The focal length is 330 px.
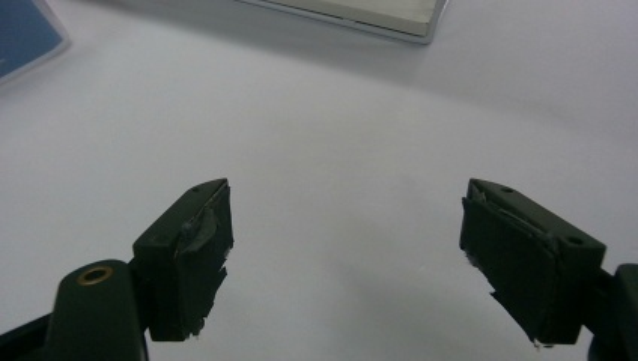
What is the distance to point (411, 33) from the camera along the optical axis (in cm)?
22.4

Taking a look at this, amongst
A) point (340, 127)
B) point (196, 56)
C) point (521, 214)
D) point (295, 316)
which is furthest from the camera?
point (196, 56)

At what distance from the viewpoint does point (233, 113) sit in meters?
0.20

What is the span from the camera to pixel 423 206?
16.4 centimetres

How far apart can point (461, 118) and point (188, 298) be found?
0.584 feet

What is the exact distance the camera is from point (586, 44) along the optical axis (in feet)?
0.73

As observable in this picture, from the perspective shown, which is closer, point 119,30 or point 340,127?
point 340,127

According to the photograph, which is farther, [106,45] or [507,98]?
[106,45]

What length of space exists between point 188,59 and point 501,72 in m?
0.21

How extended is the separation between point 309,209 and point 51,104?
0.603 feet

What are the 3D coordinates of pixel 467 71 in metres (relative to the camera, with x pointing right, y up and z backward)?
(0.097, 0.071, -0.213)

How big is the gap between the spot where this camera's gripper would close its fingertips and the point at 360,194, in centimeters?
5.8

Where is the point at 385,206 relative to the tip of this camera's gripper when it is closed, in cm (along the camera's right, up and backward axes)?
(2.5, -0.7, -5.3)

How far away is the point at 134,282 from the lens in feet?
0.21

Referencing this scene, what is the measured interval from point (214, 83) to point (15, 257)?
140mm

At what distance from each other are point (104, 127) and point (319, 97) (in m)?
0.13

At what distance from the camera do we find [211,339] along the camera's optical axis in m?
0.14

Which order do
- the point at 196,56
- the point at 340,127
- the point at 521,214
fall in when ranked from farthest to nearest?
the point at 196,56 → the point at 340,127 → the point at 521,214

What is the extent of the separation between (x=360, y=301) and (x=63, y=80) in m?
0.24

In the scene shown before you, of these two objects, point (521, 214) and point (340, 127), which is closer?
point (521, 214)

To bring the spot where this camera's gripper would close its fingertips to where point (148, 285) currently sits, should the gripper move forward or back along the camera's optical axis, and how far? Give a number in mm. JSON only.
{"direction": "back", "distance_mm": 47}

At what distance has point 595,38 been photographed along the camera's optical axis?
8.88 inches

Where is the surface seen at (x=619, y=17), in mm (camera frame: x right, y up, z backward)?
(218, 118, -236)

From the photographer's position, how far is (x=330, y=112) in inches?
7.82

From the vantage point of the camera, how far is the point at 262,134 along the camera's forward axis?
191 millimetres

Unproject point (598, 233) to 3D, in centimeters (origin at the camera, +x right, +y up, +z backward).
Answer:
(13.2, -2.5, -15.4)

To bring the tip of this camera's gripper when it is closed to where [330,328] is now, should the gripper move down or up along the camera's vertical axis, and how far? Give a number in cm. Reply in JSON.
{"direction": "down", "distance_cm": 5.6}
